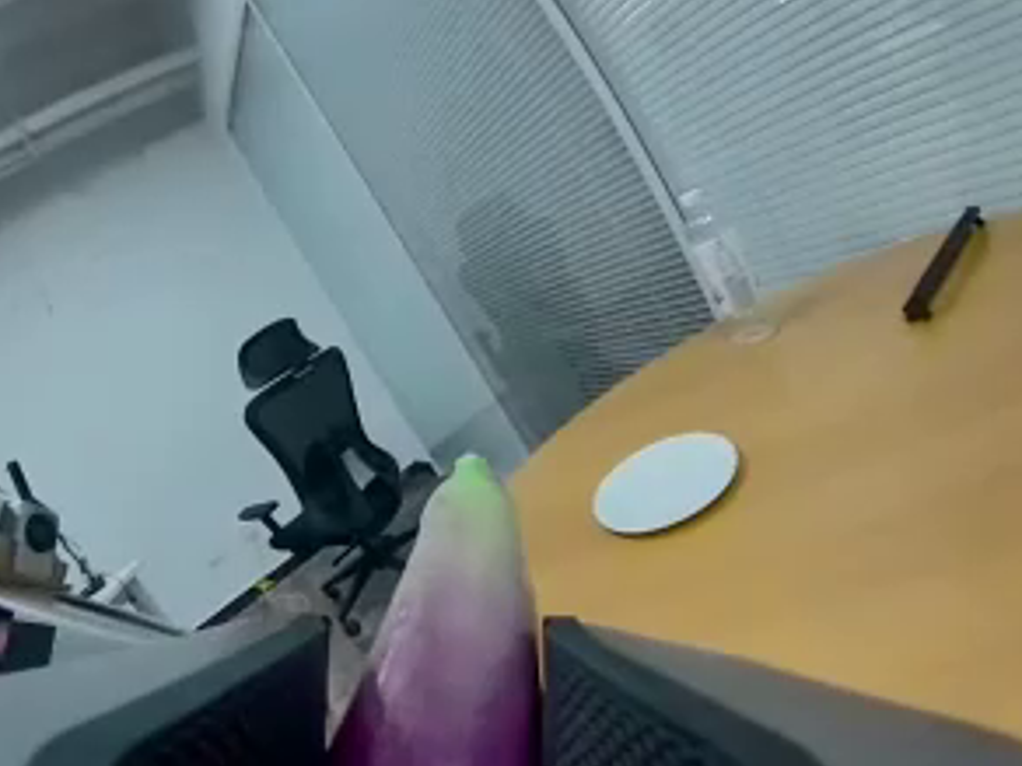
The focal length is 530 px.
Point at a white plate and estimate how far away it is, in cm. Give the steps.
Position in the image: (673, 477)
Endpoints: (596, 518), (734, 449)
Apparent size = √((734 - 596)² + (518 - 449)²) = 154 px
Physical size ≈ 15.3 cm
Depth = focal length · physical size / apparent size = 530 · 15.3 / 154 = 52.7 cm
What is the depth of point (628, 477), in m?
0.56
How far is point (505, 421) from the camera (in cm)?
210.2
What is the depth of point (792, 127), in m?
0.73
